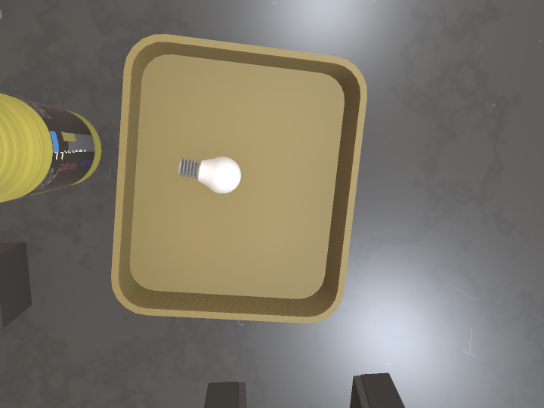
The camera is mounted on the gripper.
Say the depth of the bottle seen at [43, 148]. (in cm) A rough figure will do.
18 cm
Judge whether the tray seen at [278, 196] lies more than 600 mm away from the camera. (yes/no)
no
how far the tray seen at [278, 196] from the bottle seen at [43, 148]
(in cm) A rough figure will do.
14 cm
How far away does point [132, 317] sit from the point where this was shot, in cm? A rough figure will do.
29 cm
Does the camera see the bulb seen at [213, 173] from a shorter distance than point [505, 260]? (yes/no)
yes
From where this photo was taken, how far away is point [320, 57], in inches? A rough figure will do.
10 in
